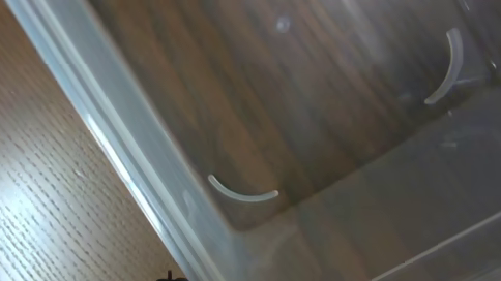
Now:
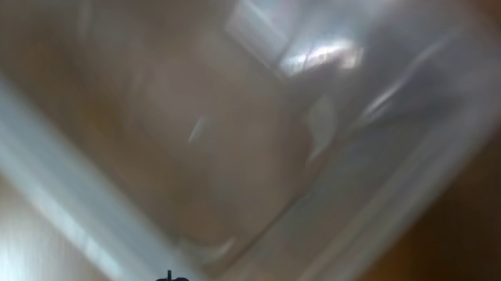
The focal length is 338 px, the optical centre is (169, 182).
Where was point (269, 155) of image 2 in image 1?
[386, 58]
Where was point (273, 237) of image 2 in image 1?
[371, 175]
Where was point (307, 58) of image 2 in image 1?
out of view
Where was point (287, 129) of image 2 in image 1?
[421, 21]
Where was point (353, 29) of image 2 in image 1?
out of view
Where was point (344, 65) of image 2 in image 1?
out of view
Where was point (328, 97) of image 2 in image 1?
out of view
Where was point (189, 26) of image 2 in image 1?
out of view
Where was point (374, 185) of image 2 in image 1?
out of view
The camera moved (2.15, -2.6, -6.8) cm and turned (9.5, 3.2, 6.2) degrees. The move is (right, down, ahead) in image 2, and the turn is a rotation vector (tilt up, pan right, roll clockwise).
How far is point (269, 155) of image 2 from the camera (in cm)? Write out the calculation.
In image 1: (386, 58)
Lens distortion: small
Without the rotation = (386, 58) rotated by (-9.5, -3.2, -6.2) degrees = (340, 102)
Shift in x = 340 - 269 = 71 px
Pixels from centre = 340 - 169 = 171 px
Depth = (focal length · move right - pixels from centre · move ahead) / shift = (338 · 2.15 - 171 · (-6.8)) / 71 = (726.7 - (-1162.8)) / 71 = 1889.5 / 71 = 26.6 cm
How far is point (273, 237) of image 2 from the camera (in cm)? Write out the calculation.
In image 1: (371, 175)
Lens distortion: small
Without the rotation = (371, 175) rotated by (-9.5, -3.2, -6.2) degrees = (348, 210)
Shift in x = 348 - 273 = 75 px
Pixels from centre = 348 - 169 = 179 px
Depth = (focal length · move right - pixels from centre · move ahead) / shift = (338 · 2.15 - 179 · (-6.8)) / 75 = (726.7 - (-1217.2)) / 75 = 1943.9 / 75 = 25.9 cm
